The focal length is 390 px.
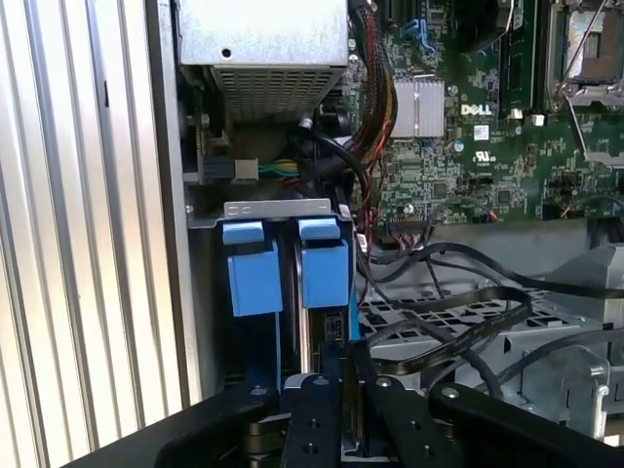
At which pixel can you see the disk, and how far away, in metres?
(310, 336), 0.175 metres

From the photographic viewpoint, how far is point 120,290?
1.005ft

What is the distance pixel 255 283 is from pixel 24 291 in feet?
0.774

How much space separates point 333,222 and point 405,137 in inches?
6.54

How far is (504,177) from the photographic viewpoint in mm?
319

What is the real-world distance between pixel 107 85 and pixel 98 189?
0.257 ft

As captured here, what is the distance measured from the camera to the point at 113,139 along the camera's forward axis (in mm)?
292

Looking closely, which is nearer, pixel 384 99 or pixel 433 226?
pixel 384 99

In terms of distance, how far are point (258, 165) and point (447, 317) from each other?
179 millimetres

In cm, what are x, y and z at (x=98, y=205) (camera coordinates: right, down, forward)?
(-16.4, -2.6, 29.6)

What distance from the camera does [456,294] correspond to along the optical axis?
0.311m

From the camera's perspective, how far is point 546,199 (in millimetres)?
330

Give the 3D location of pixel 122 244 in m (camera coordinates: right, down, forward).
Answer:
(-0.149, 0.004, 0.303)

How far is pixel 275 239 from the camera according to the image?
170 millimetres

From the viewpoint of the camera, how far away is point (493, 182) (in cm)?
31.9

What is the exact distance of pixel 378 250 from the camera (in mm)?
315

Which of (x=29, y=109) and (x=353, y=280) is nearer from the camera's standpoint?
(x=353, y=280)

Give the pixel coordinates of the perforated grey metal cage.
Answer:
[468,323]

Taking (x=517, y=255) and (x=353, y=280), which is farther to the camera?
(x=517, y=255)
